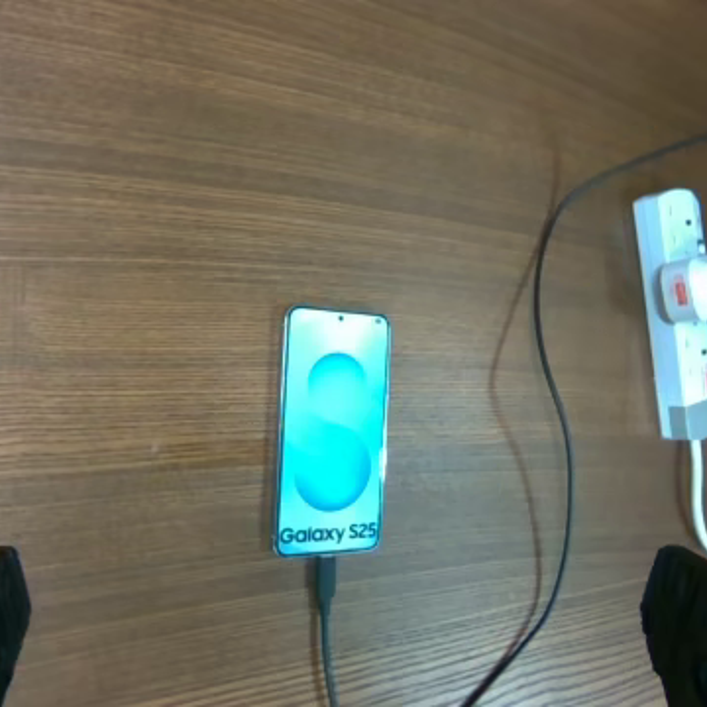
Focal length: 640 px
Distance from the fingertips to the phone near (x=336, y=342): 291 millimeters.
